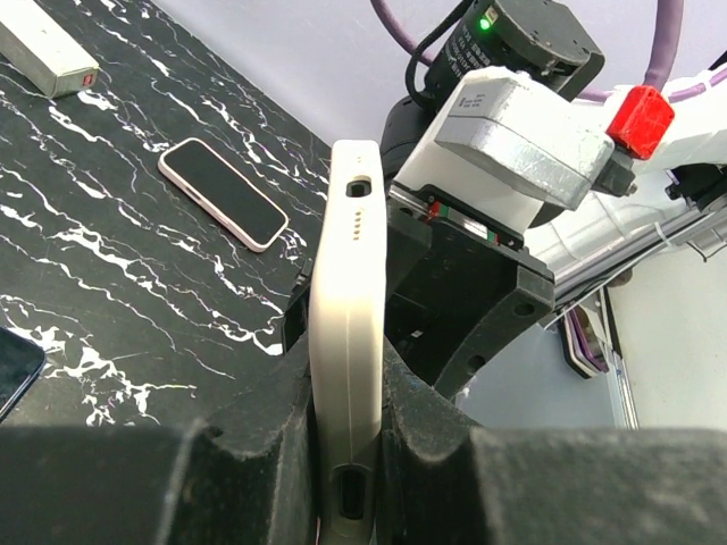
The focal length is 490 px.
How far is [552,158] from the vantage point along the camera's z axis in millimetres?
145

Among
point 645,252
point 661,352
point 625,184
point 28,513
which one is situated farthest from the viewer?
point 661,352

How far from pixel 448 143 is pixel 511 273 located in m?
0.06

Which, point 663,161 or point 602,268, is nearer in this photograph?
point 663,161

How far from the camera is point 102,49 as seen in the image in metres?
0.57

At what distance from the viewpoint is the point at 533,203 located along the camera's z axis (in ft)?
0.63

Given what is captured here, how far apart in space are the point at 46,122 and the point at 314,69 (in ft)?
1.26

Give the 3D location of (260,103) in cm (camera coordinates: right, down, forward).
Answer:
(-15.0, -24.5, 71.3)

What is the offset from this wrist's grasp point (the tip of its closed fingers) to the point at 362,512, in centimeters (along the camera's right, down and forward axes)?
(0.6, 2.8, -5.3)

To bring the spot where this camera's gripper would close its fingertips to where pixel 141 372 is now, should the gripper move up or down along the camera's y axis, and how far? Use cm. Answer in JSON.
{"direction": "down", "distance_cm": 6.4}

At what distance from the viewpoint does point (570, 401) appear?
2.648 ft

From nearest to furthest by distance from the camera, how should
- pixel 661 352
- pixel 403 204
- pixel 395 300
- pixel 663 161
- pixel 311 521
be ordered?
pixel 311 521
pixel 403 204
pixel 395 300
pixel 663 161
pixel 661 352

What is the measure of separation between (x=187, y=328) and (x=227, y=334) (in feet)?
0.13

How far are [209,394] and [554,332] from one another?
67.8 centimetres

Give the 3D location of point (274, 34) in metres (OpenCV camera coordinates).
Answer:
(-0.130, -0.346, 0.710)

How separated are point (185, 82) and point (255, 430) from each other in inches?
25.90

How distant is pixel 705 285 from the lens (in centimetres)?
285.9

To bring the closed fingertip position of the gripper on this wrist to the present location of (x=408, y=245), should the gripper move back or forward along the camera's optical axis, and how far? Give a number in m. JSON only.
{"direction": "forward", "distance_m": 0.028}

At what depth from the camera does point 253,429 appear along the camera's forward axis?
0.237 ft

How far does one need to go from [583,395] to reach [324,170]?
1.891 ft

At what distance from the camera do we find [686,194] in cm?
44.5

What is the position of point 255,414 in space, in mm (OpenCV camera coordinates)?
(-18, 23, 80)

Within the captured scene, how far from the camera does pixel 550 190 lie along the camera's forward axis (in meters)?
0.15

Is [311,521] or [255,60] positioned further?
[255,60]

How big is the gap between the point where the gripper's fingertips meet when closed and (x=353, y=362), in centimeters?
7.1

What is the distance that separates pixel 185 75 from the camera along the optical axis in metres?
0.64

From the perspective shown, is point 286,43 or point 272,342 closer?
point 272,342
